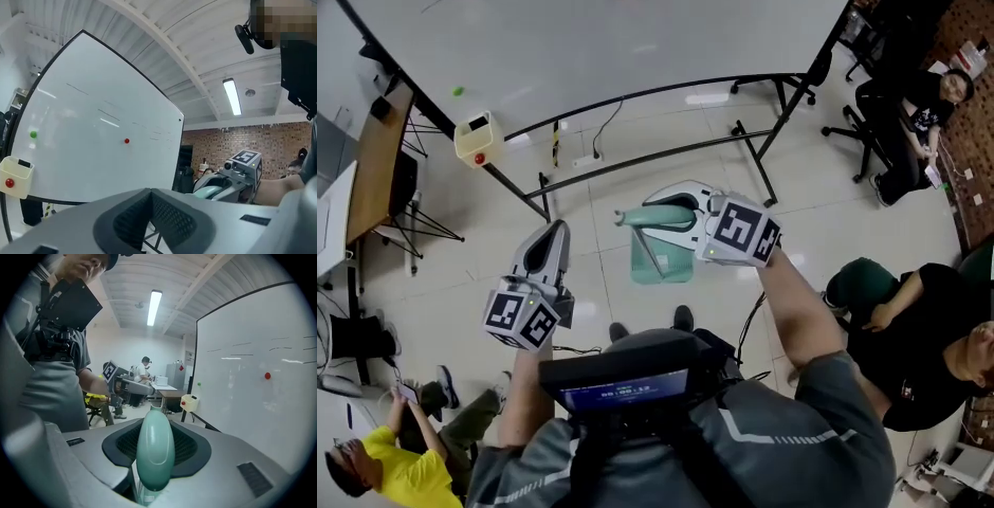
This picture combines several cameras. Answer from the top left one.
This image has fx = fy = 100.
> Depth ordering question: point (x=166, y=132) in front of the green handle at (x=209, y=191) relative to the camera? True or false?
False.
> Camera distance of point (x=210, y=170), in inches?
81.3
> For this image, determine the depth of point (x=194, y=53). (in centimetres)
184.2
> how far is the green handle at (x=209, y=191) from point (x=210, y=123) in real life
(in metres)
4.161
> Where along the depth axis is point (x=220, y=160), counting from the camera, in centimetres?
308.1
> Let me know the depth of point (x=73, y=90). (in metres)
0.432
